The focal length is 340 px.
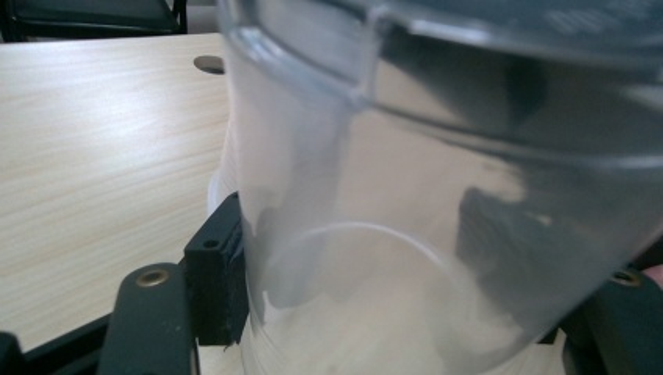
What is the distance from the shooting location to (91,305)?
0.675ft

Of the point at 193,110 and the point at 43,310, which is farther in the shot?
the point at 193,110

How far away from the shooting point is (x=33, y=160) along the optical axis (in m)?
0.264

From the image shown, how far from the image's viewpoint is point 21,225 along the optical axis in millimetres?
226

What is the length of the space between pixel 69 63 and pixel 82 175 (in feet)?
0.571

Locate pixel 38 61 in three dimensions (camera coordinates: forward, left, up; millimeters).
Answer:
(346, 301, 130)

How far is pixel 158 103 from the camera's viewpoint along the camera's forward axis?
357 mm

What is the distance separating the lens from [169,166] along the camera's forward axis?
301 mm

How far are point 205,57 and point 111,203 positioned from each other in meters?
0.272

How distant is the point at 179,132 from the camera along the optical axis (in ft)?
1.102

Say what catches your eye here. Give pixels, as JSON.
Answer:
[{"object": "single clear cup", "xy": [391, 194]}]

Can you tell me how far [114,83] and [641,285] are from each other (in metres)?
0.433

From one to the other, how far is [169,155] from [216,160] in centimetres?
4.1

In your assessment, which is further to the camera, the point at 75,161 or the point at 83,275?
the point at 75,161

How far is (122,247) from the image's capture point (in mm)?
237

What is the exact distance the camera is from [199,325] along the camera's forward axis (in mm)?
72

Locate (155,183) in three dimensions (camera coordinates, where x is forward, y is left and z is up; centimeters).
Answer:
(28.3, 14.7, 0.4)

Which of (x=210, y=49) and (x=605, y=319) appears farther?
(x=210, y=49)
